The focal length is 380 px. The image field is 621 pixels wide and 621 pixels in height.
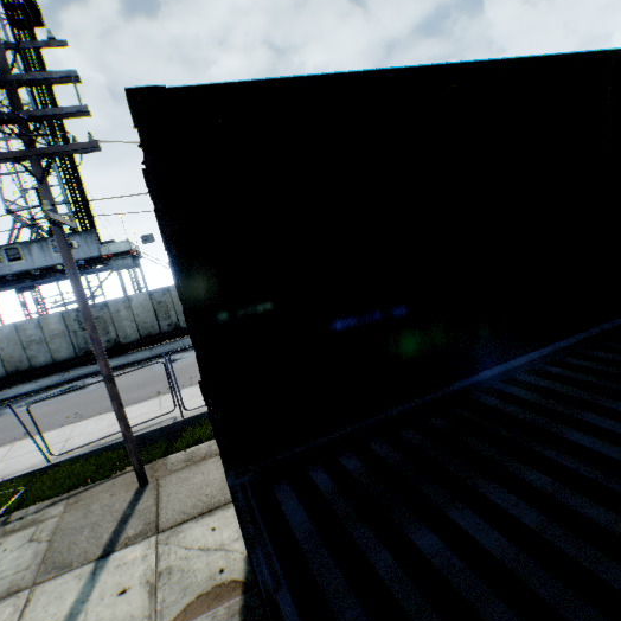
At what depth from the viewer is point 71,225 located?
807cm

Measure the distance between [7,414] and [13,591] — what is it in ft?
44.7

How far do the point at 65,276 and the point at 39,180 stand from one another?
2213cm

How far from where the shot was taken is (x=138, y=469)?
846 centimetres

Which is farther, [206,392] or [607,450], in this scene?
[206,392]

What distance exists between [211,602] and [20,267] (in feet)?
85.8

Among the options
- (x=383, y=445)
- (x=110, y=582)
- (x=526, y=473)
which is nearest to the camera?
(x=526, y=473)

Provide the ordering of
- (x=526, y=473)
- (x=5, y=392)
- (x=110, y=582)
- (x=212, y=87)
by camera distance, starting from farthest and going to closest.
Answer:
(x=5, y=392) > (x=110, y=582) > (x=212, y=87) > (x=526, y=473)

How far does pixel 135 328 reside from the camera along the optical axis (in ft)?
76.8

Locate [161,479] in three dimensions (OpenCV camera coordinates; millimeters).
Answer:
(-3474, 3947, 8685)

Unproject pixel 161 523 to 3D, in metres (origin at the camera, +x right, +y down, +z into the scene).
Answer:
(-2.88, 4.12, 7.20)

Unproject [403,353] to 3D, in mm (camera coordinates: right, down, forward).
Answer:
(929, 440, 3834)

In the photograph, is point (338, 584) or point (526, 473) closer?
point (338, 584)

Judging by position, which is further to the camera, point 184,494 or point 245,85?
point 184,494

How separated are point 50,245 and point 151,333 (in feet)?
29.2

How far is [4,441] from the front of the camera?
13.5 metres

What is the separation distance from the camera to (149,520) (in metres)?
7.33

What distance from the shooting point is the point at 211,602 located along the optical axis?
5337 millimetres

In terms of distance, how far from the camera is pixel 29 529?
7822mm

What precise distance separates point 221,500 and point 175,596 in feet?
6.67

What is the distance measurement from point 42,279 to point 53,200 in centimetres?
2429

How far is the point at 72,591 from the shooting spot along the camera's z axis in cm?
598

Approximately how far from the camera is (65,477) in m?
9.73
